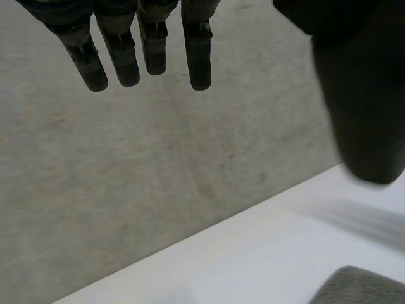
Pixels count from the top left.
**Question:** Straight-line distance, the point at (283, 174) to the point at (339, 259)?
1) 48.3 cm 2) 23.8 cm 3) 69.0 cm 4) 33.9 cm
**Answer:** 4) 33.9 cm

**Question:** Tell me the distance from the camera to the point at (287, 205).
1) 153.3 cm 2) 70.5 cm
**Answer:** 2) 70.5 cm

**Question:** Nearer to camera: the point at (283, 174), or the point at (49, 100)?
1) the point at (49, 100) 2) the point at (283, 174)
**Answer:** 1) the point at (49, 100)

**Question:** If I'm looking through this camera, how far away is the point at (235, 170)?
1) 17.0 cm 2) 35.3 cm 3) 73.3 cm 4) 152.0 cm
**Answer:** 3) 73.3 cm

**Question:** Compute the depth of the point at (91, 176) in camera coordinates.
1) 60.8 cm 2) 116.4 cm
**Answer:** 1) 60.8 cm

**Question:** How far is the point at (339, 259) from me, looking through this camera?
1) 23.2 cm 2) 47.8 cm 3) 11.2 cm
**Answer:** 2) 47.8 cm

